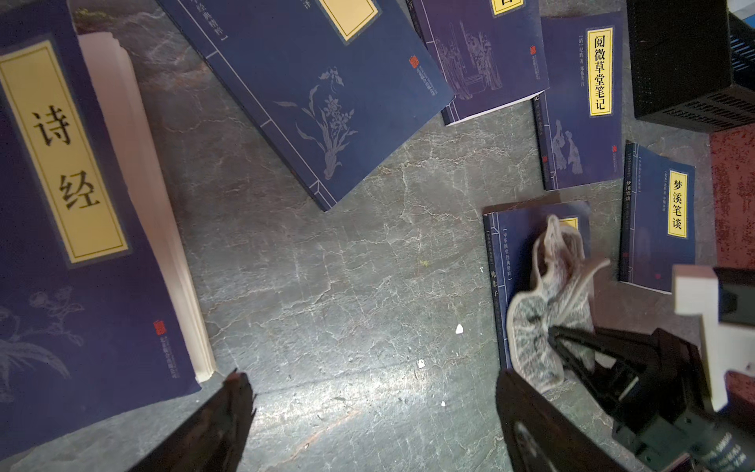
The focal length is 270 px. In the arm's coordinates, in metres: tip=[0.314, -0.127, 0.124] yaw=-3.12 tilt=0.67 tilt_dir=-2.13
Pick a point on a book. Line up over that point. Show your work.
Book: pixel (328, 71)
Where the gripper would land: (314, 317)
Offset right in the image: about 0.004 m
Offset up in the image: about 0.168 m
Image right, in the arm's axes = (cos(yaw), sin(yaw)) = (cos(-3.12), sin(-3.12)) = (-1.000, -0.022)
Image up, in the arm's axes = (-sin(yaw), cos(yaw)) = (0.022, -1.000)
Move = offset right * image right + offset up * image up = 0.004 * (-1.000, -0.022) + 0.168 * (0.022, -1.000) = (0.000, -0.168) m
Target = tip + move = (0.314, -0.127) + (0.000, -0.168) = (0.314, -0.295) m
Distance to move = sqrt(0.000^2 + (-0.168)^2) = 0.168 m
Lined up already (within 0.02 m)? 0.168 >= 0.02, so no
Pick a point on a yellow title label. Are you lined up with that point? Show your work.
Yellow title label: pixel (599, 36)
Where the gripper would land: (314, 317)
Offset right in the image: about 0.328 m
Offset up in the image: about 0.287 m
Image right, in the arm's axes = (cos(yaw), sin(yaw)) = (cos(-3.12), sin(-3.12)) = (-1.000, -0.022)
Image up, in the arm's axes = (-sin(yaw), cos(yaw)) = (0.022, -1.000)
Move = offset right * image right + offset up * image up = 0.328 * (-1.000, -0.022) + 0.287 * (0.022, -1.000) = (-0.322, -0.294) m
Target = tip + move = (0.314, -0.127) + (-0.322, -0.294) = (-0.008, -0.421) m
Distance to move = sqrt((-0.322)^2 + (-0.294)^2) = 0.436 m
Lined up (within 0.02 m)? 0.436 >= 0.02, so no
